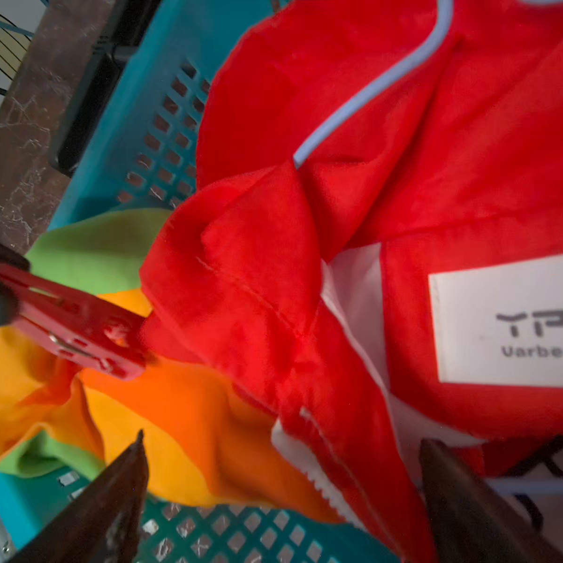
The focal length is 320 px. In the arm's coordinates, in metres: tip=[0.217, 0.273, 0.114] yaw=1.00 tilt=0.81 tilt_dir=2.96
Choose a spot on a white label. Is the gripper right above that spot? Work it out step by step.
White label: pixel (554, 321)
Where the gripper would land: (284, 457)
Offset right in the image ≈ 0.075 m
Offset up in the image ≈ 0.036 m
Image right, in the arm's axes = (cos(yaw), sin(yaw)) = (cos(1.00), sin(1.00)) = (0.540, 0.841)
Image up, in the arm's axes = (-sin(yaw), cos(yaw)) = (-0.841, 0.540)
Move = offset right × image right + offset up × image up = 0.075 × (0.540, 0.841) + 0.036 × (-0.841, 0.540) = (0.010, 0.083) m
Goal = tip + move = (0.217, 0.273) + (0.010, 0.083) = (0.227, 0.356) m
Distance to move = √(0.010² + 0.083²) = 0.084 m
Lined up (within 0.02 m)? 0.084 ≥ 0.02, so no
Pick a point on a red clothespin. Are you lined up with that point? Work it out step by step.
Red clothespin: pixel (85, 329)
Where the gripper would land: (284, 457)
Offset right in the image ≈ -0.060 m
Offset up in the image ≈ 0.034 m
Image right, in the arm's axes = (cos(yaw), sin(yaw)) = (cos(1.00), sin(1.00)) = (0.540, 0.841)
Image up, in the arm's axes = (-sin(yaw), cos(yaw)) = (-0.841, 0.540)
Move = offset right × image right + offset up × image up = -0.060 × (0.540, 0.841) + 0.034 × (-0.841, 0.540) = (-0.061, -0.032) m
Goal = tip + move = (0.217, 0.273) + (-0.061, -0.032) = (0.156, 0.241) m
Distance to move = √((-0.061)² + (-0.032)²) = 0.069 m
Lined up (within 0.02 m)? 0.069 ≥ 0.02, so no
